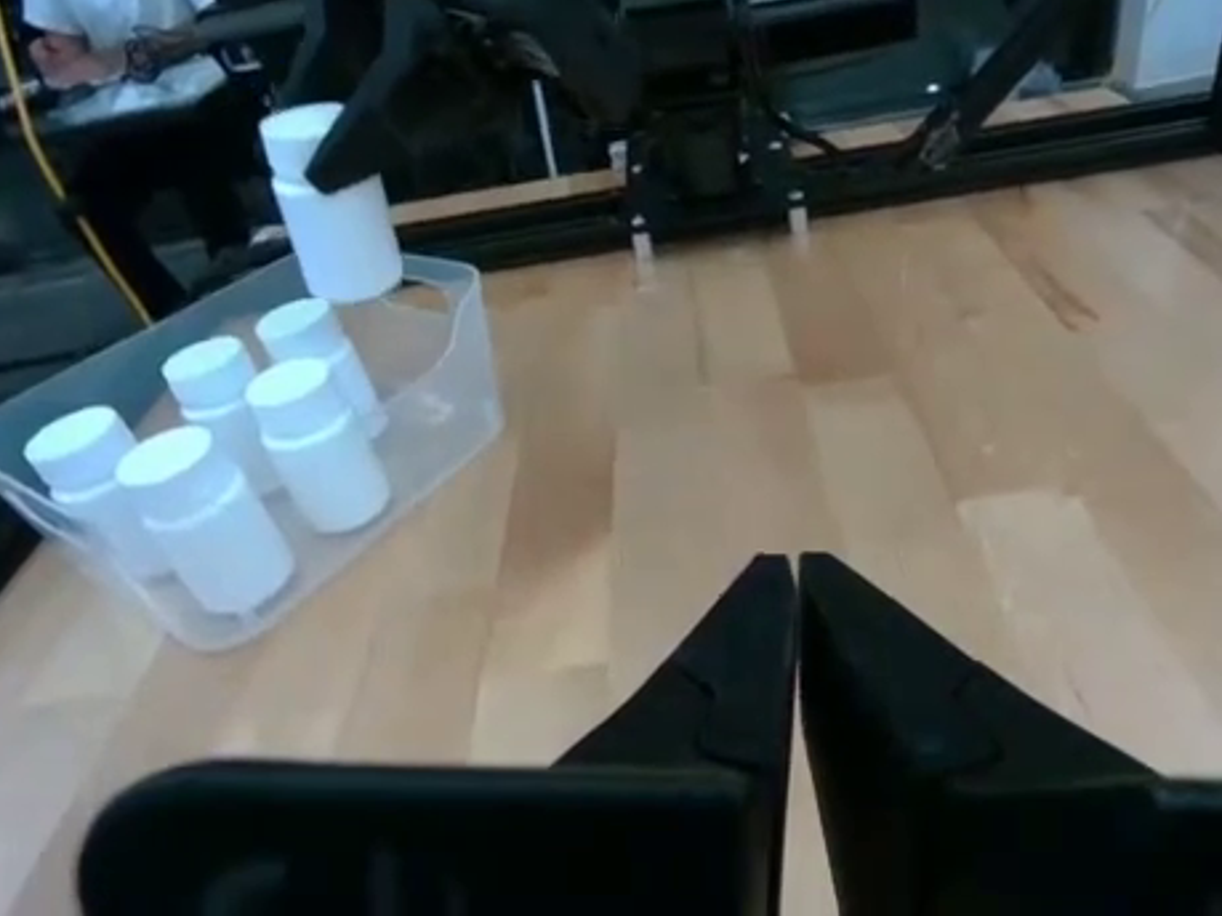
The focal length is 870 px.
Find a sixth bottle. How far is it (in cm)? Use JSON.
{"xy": [336, 201], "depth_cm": 34.5}
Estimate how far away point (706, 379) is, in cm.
44.5
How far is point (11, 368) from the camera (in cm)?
248.2
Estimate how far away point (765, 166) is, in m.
0.582
